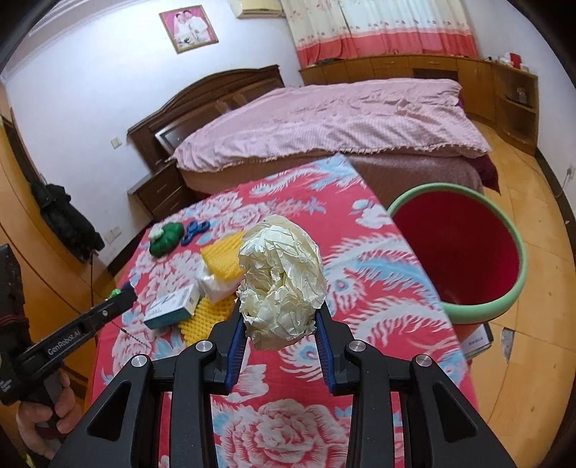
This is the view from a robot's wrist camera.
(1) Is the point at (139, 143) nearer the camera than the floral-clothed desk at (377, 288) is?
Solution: no
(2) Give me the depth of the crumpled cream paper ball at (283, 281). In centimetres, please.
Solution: 10.2 centimetres
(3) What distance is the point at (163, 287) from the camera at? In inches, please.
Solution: 13.6 inches
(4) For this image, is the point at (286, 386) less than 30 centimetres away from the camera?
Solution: yes
